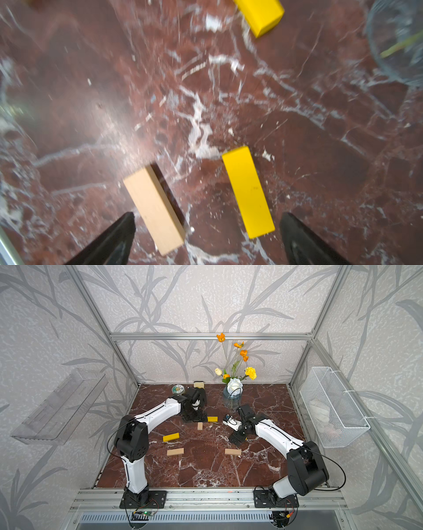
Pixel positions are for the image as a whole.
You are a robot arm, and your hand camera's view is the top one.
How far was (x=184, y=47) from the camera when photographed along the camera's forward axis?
17.4cm

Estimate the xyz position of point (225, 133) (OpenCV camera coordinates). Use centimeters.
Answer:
(2.2, 0.0, 17.6)

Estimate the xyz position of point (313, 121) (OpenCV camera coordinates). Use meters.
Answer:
(0.125, -0.012, 0.175)

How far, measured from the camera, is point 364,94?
0.174 m

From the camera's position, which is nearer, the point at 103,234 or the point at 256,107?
the point at 103,234

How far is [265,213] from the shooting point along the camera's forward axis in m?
0.163

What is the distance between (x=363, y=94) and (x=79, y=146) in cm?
34.1

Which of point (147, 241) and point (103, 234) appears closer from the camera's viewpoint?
point (103, 234)

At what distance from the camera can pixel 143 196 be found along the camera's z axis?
16.4 centimetres

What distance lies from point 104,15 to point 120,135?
13.3 cm

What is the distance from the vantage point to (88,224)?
17.9 centimetres

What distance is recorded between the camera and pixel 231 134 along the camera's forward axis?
0.176m

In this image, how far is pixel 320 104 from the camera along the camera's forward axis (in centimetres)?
17.4

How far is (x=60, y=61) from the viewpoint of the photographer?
175mm

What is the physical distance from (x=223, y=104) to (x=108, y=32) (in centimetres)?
15.6

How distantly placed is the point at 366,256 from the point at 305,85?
8.06 inches

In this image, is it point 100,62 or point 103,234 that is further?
point 100,62

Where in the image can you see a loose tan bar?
[155, 210]
